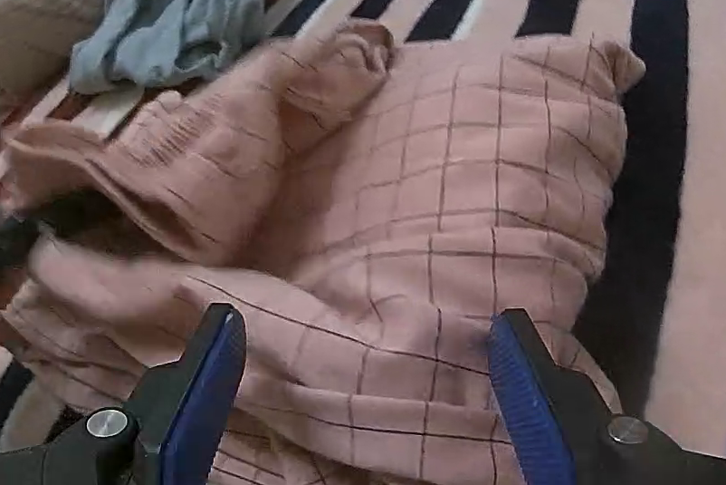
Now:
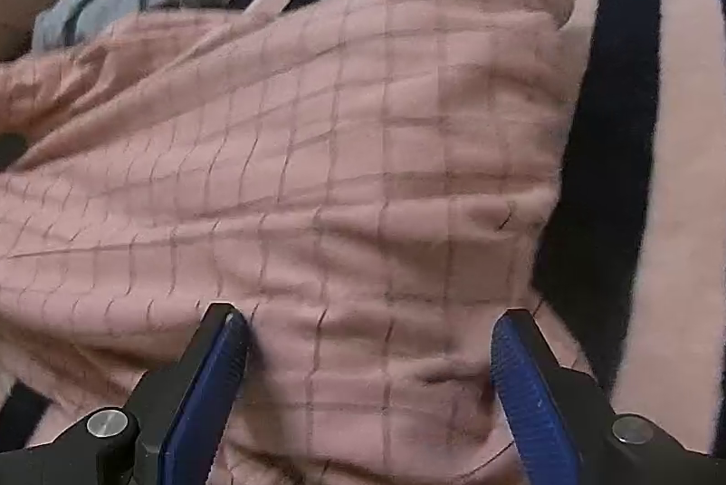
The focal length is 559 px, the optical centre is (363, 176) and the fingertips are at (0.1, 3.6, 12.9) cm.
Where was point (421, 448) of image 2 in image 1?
[460, 467]
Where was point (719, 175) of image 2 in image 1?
out of view
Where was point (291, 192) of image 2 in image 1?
[343, 233]
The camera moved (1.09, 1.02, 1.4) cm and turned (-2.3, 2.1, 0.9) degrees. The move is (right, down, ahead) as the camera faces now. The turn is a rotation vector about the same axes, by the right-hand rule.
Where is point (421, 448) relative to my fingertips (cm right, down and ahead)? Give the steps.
In image 1: (460, 467)
Lens distortion: too large to triangulate
Depth by eye ≈ 11.0 cm
Right of the camera ≈ 1.3 cm
Down from the camera ≈ 5.9 cm
From the fingertips = (right, down, depth) - fingertips = (1.3, 5.9, 11.0) - (0.1, 3.6, 12.9) = (1.2, 2.3, -1.9) cm
Would closing now pinch that exact spot? maybe
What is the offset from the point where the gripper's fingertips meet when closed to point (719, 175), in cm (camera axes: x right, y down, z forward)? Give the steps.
In image 1: out of view, so can't triangulate
Depth by eye ≈ 15.6 cm
Right of the camera ≈ 11.7 cm
Down from the camera ≈ 0.0 cm
From the fingertips = (right, down, depth) - fingertips = (11.7, 0.0, 15.6) - (0.1, 3.6, 12.9) = (11.6, -3.6, 2.7) cm
Would closing now pinch that exact spot? no
